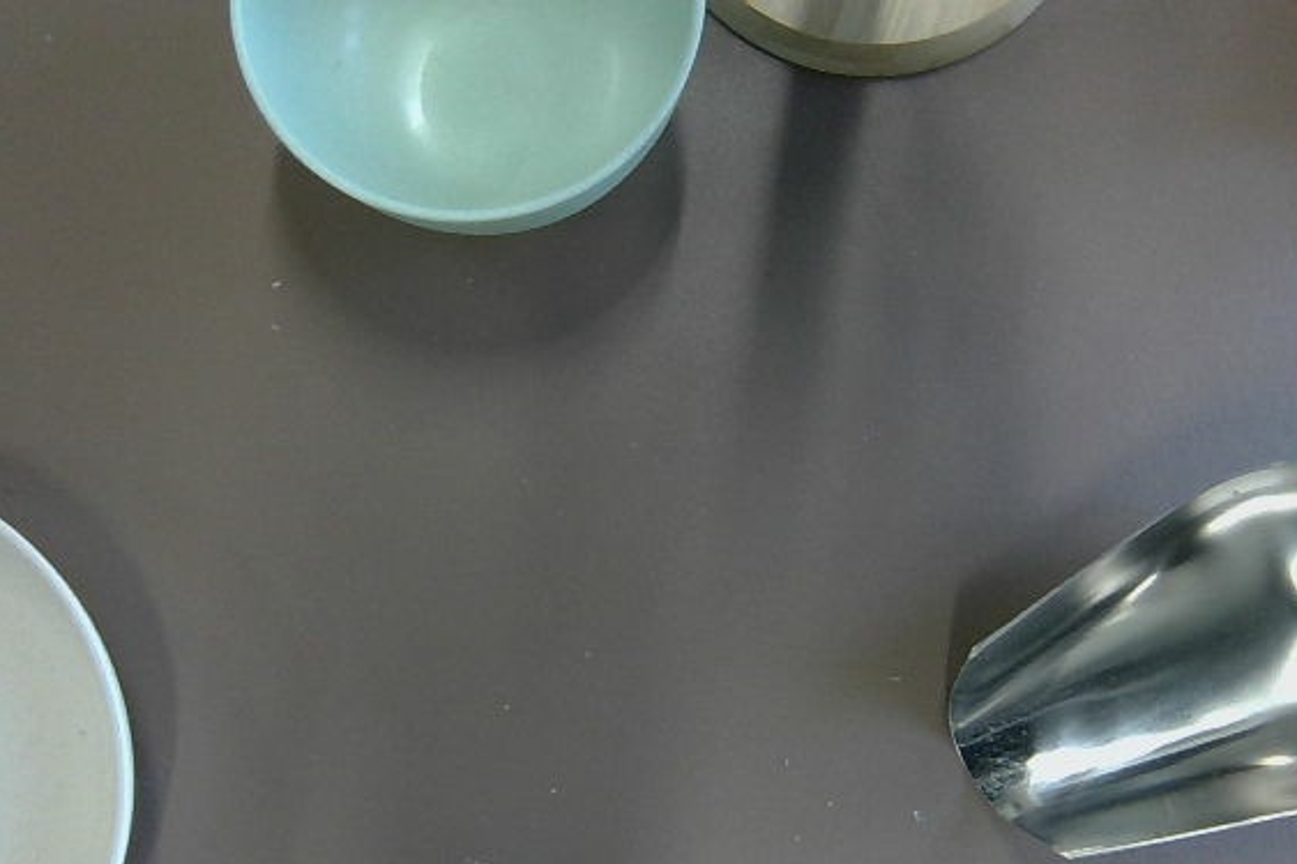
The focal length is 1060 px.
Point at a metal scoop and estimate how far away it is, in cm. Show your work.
Location: (1203, 671)
Edges: (1169, 512), (1233, 825)
Span in the image = √((1233 - 1169)² + (825 - 512)²) = 319 px
Real span ≈ 9.5 cm
Depth = focal length × real span / span in the image = 1060 × 9.5 / 319 = 31.6 cm
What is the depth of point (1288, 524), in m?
0.303
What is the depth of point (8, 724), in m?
0.343
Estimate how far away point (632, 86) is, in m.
0.336
